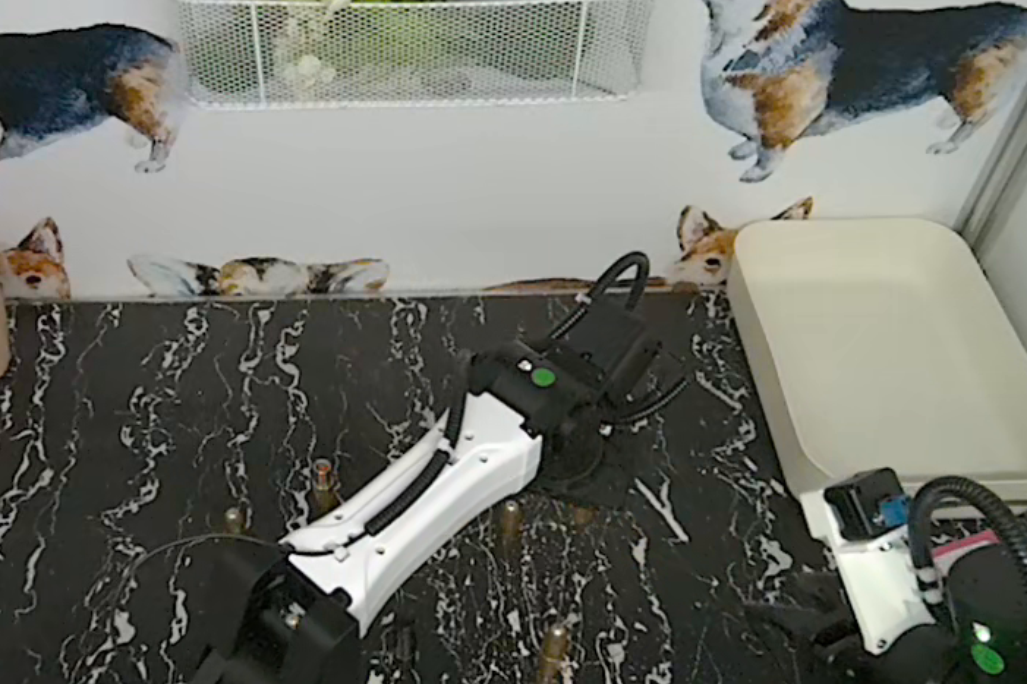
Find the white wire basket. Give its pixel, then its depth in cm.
(368, 9), 85.7 cm
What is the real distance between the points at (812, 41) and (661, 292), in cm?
32.6
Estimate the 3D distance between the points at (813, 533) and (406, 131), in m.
0.65
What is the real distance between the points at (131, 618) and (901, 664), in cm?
65.4
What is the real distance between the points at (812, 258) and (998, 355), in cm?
20.9
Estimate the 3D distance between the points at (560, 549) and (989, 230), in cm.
60.7
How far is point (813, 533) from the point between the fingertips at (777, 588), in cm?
9.5
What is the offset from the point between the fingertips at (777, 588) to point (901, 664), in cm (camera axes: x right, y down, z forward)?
2.4, 1.9, -11.7
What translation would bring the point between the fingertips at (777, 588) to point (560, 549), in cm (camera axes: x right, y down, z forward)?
-8.3, 2.4, 33.7
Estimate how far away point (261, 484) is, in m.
1.08
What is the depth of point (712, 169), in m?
1.15
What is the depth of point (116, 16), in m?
1.01
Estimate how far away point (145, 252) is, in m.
1.24
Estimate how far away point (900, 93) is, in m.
1.10
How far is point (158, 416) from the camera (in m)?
1.13
